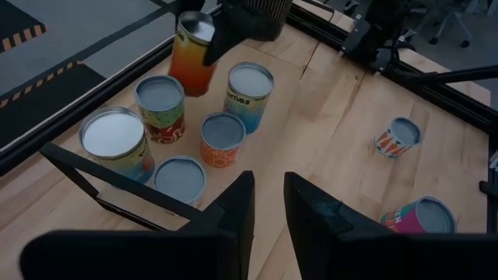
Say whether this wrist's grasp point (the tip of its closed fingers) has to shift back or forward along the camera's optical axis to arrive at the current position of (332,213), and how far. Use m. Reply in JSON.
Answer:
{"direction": "back", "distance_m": 0.041}

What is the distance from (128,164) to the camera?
0.950 ft

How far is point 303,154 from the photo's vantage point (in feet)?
1.60

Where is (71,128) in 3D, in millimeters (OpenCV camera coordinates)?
(-304, -24, 422)

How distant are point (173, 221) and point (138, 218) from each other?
4.6 centimetres

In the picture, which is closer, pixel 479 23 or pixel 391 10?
pixel 391 10

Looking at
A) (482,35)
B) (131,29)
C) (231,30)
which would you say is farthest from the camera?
(482,35)

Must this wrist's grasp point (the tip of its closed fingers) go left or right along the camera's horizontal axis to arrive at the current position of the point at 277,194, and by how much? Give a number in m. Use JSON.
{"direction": "right", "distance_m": 0.036}

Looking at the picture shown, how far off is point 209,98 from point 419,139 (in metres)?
0.42

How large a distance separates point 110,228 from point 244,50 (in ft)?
1.51

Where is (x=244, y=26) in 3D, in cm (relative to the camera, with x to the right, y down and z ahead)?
(-0.6, -12.0, 26.0)

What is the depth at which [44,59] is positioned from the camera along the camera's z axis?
1.51 meters

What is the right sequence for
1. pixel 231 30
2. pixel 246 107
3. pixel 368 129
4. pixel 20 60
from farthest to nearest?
pixel 20 60 > pixel 368 129 > pixel 246 107 > pixel 231 30

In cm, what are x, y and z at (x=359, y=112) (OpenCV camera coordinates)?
(25.2, -6.9, 57.9)

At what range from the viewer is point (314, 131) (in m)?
0.52

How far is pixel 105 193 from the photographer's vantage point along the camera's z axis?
1.108 ft

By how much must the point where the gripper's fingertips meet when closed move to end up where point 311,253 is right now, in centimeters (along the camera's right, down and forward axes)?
(0.8, 1.4, -3.4)

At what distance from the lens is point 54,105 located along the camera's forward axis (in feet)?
4.24

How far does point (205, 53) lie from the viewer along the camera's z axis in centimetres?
32.2

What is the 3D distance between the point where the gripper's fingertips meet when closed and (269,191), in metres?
0.33

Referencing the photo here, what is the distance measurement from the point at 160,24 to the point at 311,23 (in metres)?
1.61

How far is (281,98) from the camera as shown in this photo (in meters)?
0.55

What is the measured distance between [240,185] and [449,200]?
0.58 meters

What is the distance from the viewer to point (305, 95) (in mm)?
571

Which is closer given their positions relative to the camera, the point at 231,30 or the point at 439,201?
the point at 231,30

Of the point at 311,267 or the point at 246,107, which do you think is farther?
the point at 246,107

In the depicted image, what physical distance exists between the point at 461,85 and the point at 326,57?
1.327 ft
